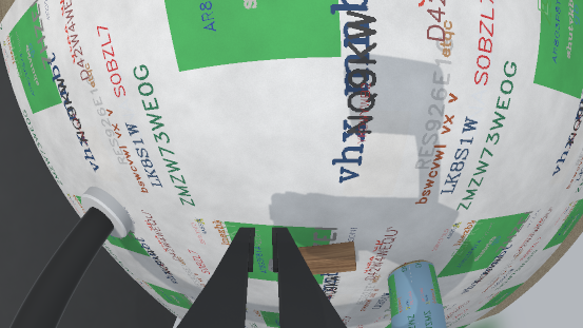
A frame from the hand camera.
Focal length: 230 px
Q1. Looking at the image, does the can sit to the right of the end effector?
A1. yep

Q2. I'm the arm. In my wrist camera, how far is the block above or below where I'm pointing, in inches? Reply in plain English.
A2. Should be 3.4 inches down.

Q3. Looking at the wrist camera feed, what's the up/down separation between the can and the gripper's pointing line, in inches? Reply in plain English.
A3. 5.0 inches down in the tool frame.

